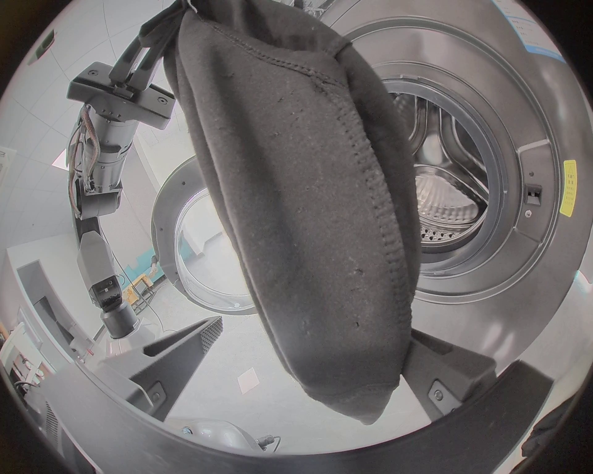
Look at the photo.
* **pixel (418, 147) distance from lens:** 34 cm
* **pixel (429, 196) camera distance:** 40 cm
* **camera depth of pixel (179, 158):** 280 cm
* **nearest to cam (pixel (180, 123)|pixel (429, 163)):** pixel (429, 163)
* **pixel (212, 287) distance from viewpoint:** 39 cm
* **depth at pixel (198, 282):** 37 cm
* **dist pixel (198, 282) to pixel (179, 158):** 381 cm
